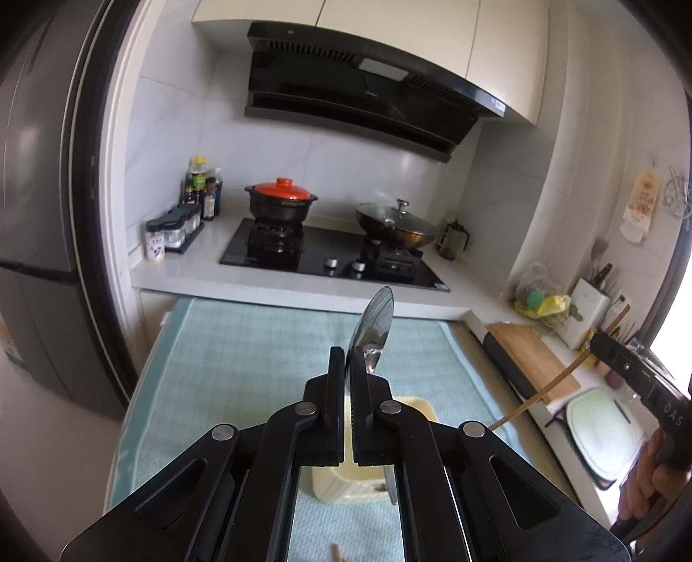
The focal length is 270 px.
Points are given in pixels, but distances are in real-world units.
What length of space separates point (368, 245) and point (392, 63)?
26.72 inches

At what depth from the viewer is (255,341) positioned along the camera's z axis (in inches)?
22.15

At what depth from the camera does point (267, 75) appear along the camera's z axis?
68.3 cm

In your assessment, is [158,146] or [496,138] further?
[496,138]

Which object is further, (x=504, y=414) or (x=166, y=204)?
(x=166, y=204)

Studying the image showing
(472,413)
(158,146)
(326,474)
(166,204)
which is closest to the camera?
(326,474)

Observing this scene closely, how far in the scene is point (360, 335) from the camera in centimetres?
12.5

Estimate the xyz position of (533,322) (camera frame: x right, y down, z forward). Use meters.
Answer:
(0.722, 0.139, 0.826)

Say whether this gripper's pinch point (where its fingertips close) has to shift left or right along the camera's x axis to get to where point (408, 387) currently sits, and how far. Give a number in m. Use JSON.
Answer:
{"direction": "right", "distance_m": 0.144}

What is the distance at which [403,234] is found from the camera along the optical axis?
85.4cm

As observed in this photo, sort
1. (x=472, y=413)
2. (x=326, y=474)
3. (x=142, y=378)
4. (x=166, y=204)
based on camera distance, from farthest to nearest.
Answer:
(x=166, y=204) > (x=472, y=413) > (x=142, y=378) > (x=326, y=474)

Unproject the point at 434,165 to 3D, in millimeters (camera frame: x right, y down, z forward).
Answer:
(435, -581, 1139)

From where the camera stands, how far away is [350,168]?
1.092m

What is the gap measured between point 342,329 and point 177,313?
420 mm

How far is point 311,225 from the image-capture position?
1173 millimetres

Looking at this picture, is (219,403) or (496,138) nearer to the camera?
(219,403)

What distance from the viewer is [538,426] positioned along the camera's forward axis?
1.566 ft

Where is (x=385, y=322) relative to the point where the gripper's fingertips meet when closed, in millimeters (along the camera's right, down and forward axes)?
(21, -17, 2)

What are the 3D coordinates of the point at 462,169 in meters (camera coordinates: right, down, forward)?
(0.600, -0.592, 1.164)

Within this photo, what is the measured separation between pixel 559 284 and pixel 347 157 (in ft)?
3.407

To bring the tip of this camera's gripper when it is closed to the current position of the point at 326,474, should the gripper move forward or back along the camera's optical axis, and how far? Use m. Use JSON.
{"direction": "forward", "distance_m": 0.136}

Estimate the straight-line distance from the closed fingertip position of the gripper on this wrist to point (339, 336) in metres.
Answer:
0.527

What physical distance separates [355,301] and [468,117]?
2.863 feet

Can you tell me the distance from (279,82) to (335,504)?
3.730 ft

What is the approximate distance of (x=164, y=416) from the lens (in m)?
0.340

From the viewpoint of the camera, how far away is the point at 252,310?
65.1cm

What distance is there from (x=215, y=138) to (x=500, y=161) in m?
1.241
